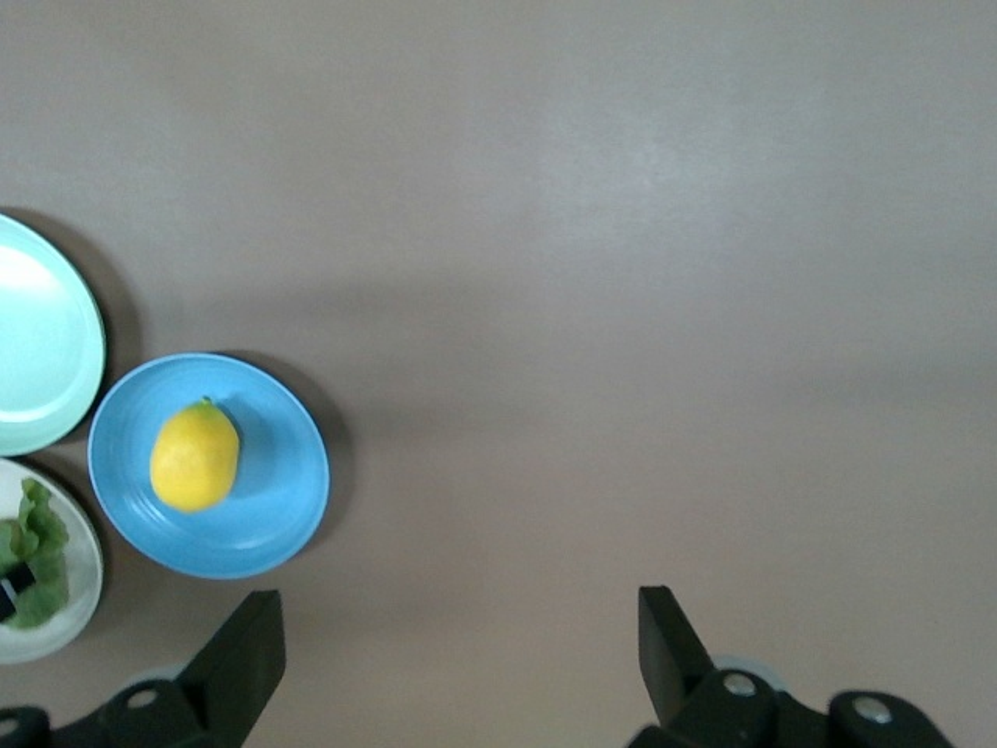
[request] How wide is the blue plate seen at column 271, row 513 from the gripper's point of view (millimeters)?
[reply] 196
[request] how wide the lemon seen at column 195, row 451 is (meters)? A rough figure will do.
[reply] 0.07
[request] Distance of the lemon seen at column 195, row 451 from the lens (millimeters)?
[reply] 451
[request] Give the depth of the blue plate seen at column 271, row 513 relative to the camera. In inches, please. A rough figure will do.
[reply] 20
